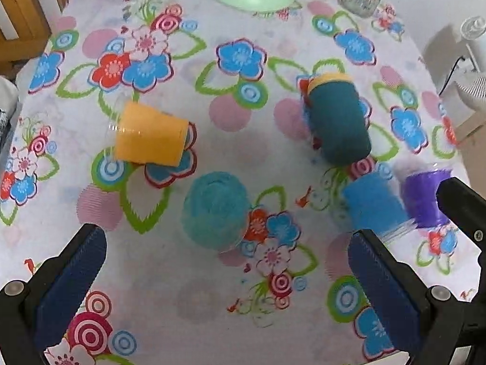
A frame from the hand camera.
Operator: To drag the orange cup toward the middle of the image, which side of it do you hold, right or left?
A: right B: left
Robot: A
Operator: Compared with panning right, does panning the camera left carry less or more chance of the orange cup blocking the middle of the view?
A: less B: more
Robot: B
